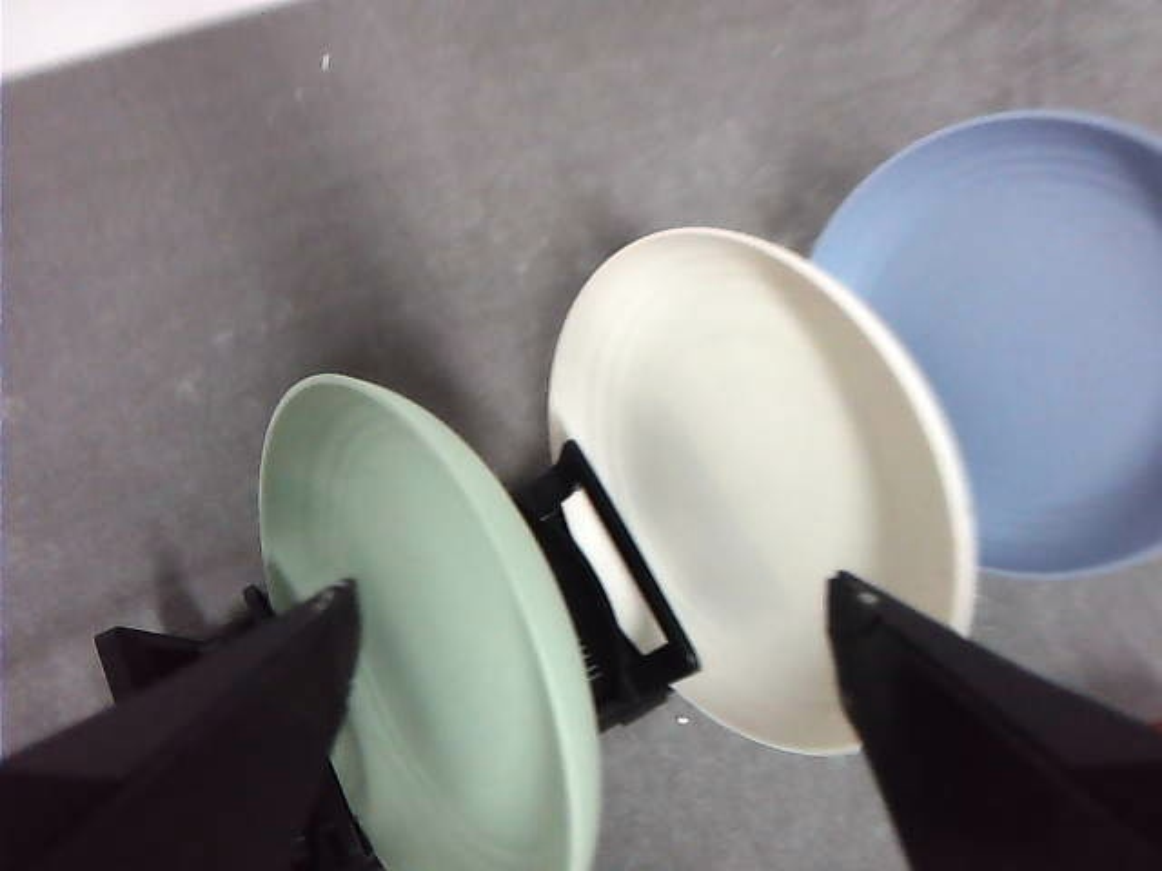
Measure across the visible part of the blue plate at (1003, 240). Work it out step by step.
Actual size ≈ 19.9 cm
Edges: (987, 117), (987, 567)
Size in pixels = 567 − 117 = 450 px
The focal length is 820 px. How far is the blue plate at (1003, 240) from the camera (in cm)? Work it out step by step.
Distance = focal length × actual size ÷ size in pixels = 820 × 19.9 ÷ 450 = 36.3 cm
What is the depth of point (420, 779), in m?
0.30
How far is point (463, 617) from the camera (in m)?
0.26
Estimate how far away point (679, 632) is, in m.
0.33
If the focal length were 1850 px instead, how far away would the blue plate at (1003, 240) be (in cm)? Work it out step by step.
Distance = focal length × actual size ÷ size in pixels = 1850 × 19.9 ÷ 450 = 81.8 cm
